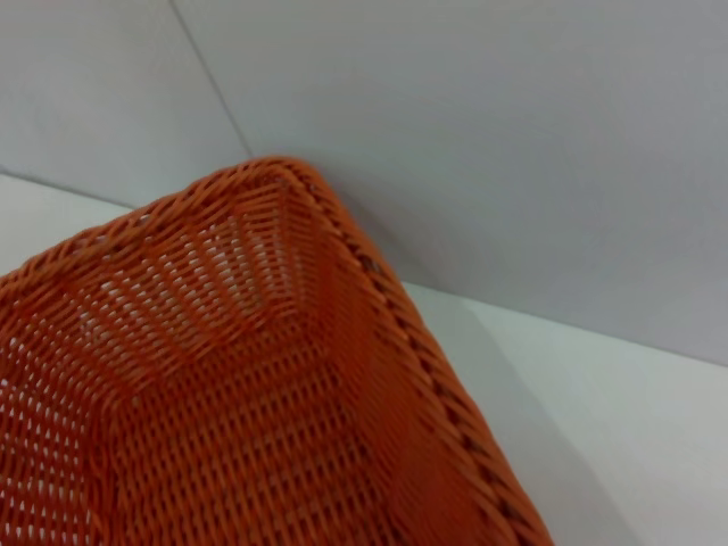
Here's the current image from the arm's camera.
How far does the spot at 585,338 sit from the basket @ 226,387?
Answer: Approximately 199 mm.
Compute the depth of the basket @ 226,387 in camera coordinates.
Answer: Approximately 395 mm.
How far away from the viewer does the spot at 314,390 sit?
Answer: Approximately 379 mm.
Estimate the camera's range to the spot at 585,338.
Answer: Approximately 355 mm.
